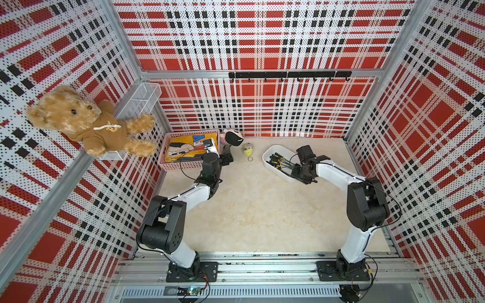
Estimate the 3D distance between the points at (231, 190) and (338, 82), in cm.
81.0
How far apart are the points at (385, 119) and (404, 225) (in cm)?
50.7
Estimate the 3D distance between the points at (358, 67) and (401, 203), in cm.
67.6
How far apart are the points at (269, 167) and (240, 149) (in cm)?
24.2
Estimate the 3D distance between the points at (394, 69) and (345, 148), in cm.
48.8
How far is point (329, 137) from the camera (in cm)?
127.8
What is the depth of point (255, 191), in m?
0.992
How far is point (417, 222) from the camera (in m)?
0.757
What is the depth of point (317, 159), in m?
0.712
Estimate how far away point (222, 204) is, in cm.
94.3
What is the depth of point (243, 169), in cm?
108.8
